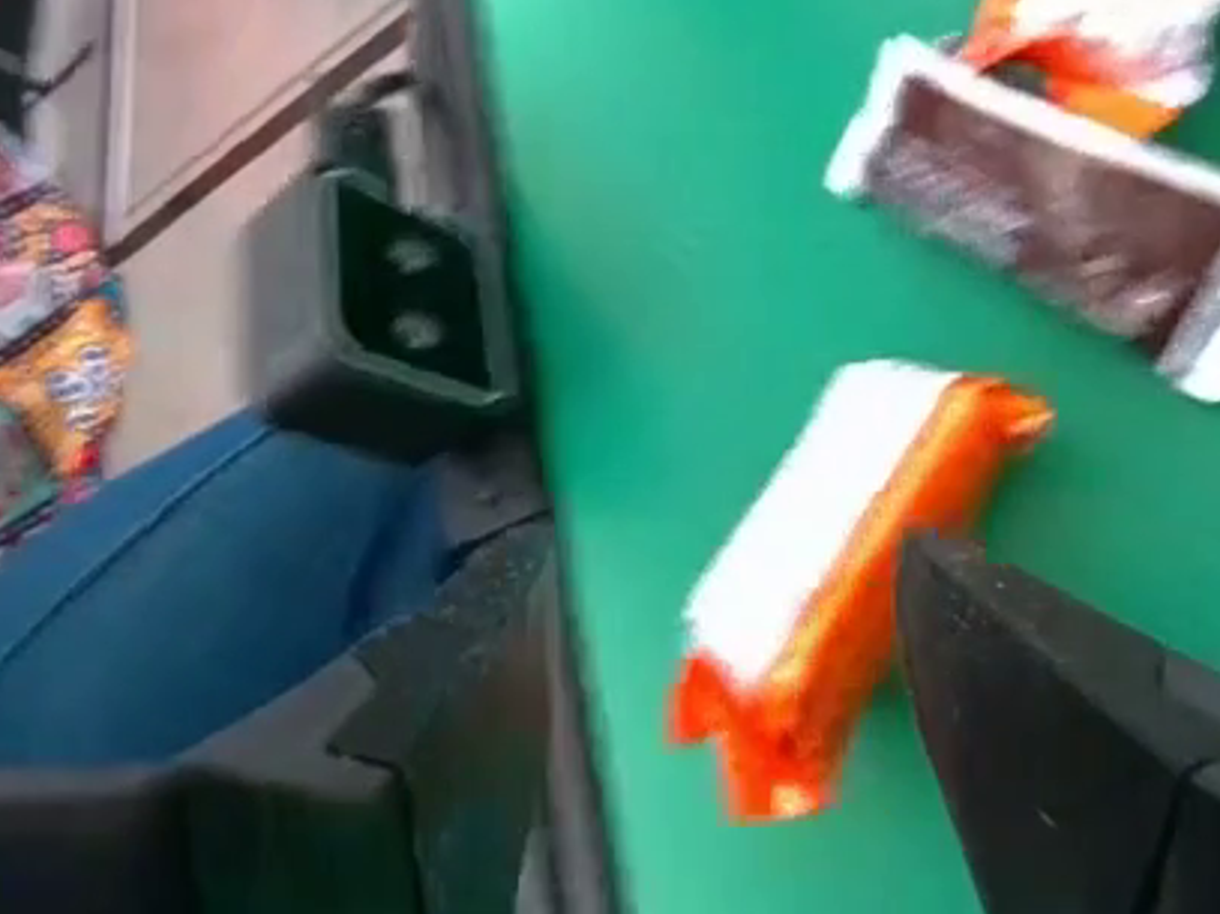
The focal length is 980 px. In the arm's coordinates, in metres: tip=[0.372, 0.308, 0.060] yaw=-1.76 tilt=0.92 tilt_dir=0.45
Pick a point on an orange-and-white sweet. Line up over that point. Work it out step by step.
Orange-and-white sweet: pixel (846, 573)
Going straight down, the gripper lands at: (841, 601)
Offset right in the image ≈ 0.000 m
Offset up in the image ≈ 0.004 m
Image right, in the arm's axes = (cos(yaw), sin(yaw)) = (cos(-1.76), sin(-1.76)) = (-0.188, -0.982)
Image up, in the arm's axes = (-sin(yaw), cos(yaw)) = (0.982, -0.188)
Move = offset right * image right + offset up * image up = 0.000 * (-0.188, -0.982) + 0.004 * (0.982, -0.188) = (0.004, -0.001) m
Target = tip + move = (0.372, 0.308) + (0.004, -0.001) = (0.376, 0.307) m
Distance to move = sqrt(0.004^2 + (-0.001)^2) = 0.004 m
Lined up to begin with (within 0.02 m)? 0.004 < 0.02, so yes
